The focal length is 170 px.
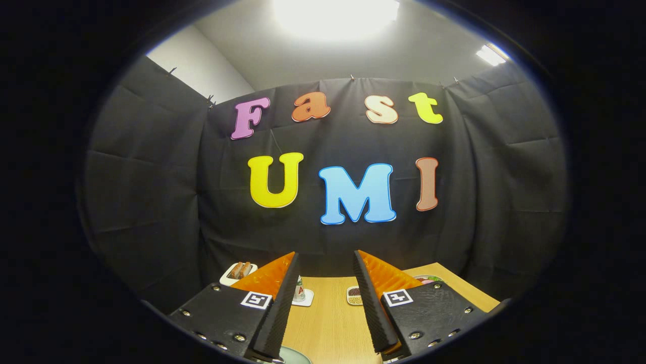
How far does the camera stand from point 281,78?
84.61 inches

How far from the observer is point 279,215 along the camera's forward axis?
0.842 metres

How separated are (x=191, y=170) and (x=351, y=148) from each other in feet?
3.595

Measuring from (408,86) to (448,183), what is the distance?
81.0 centimetres

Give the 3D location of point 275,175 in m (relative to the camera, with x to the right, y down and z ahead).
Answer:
(-0.279, -0.081, 0.869)

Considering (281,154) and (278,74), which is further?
(278,74)

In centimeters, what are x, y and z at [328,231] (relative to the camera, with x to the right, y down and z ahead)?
(0.6, 25.1, 81.9)

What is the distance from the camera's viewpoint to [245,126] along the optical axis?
3.086 ft

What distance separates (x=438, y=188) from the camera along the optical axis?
2.584 ft

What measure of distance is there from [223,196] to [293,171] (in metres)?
0.491

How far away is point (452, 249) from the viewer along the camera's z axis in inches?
30.09

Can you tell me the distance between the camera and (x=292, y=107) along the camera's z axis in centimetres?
91.3

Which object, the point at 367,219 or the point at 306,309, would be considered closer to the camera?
the point at 306,309

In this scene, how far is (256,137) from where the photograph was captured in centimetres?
90.8

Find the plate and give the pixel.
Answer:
[292,357]

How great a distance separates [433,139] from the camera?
79.8 centimetres

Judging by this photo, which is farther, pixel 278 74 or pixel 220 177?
pixel 278 74

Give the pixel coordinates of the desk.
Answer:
(327,323)

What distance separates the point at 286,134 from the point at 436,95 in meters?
1.108
